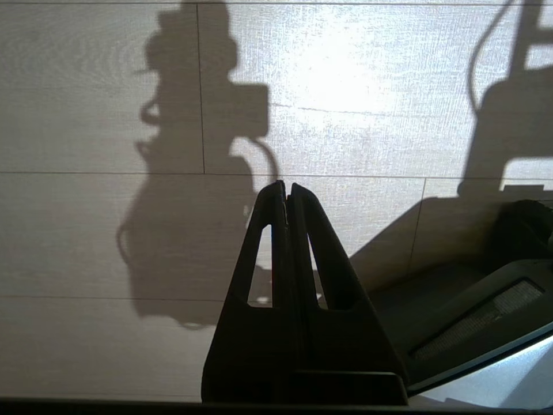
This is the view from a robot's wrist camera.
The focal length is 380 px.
what depth is point <97, 277> at
Roughly is fine.
=> 54 cm
what depth is point <61, 132> at
Roughly is fine.
=> 46 cm
what depth is point <220, 29> at
Roughly is fine.
=> 43 cm
what depth is point <201, 114> at
Roughly is fine.
=> 46 cm
